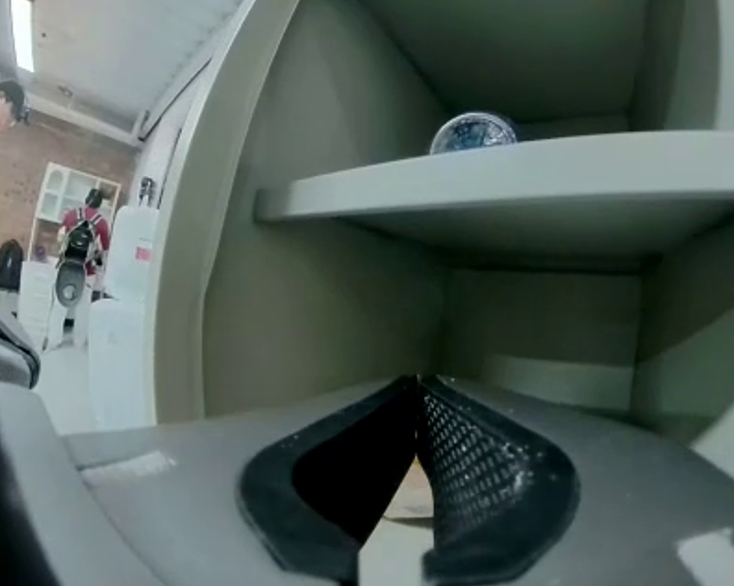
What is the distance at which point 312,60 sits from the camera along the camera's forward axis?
0.18m

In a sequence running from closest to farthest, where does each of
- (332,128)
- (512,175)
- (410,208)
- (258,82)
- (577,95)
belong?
(512,175) < (410,208) < (258,82) < (332,128) < (577,95)

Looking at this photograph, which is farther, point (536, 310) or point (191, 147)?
point (536, 310)

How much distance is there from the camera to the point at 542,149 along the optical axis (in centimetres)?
7.0

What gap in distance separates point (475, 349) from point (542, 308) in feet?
0.40

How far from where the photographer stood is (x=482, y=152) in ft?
0.27

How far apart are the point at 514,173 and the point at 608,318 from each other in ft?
1.19

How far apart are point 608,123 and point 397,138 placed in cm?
33.5

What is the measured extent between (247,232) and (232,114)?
7.2 centimetres

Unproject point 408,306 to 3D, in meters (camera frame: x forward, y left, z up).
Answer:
(0.345, -0.051, -0.018)

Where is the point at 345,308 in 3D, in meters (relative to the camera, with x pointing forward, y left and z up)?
(0.255, 0.019, -0.014)

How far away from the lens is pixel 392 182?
0.11 m

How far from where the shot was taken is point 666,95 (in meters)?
0.13

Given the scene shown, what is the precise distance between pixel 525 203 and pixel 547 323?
0.35 meters

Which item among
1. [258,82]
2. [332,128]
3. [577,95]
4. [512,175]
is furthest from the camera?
[577,95]

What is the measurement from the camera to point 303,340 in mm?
219

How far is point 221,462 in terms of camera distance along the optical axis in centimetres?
5.2

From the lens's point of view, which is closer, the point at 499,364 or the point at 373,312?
the point at 373,312

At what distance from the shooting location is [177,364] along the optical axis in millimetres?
124

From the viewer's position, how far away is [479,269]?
0.42 m

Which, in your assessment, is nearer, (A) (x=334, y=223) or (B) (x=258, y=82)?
(B) (x=258, y=82)

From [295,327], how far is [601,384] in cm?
39.3

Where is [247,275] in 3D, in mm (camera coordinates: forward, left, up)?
(178, 76, 10)
